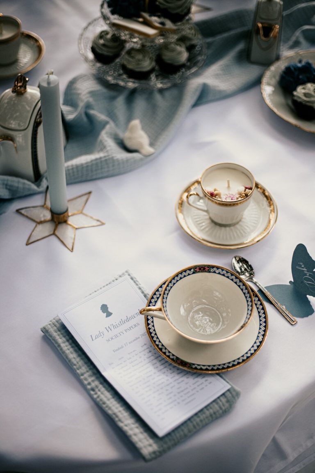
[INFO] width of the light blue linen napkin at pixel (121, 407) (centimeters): 15.0
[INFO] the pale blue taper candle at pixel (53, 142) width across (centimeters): 2.2
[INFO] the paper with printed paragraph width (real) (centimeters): 9.7
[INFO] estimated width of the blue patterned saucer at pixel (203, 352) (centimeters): 13.4
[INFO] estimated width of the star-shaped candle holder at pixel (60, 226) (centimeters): 12.5
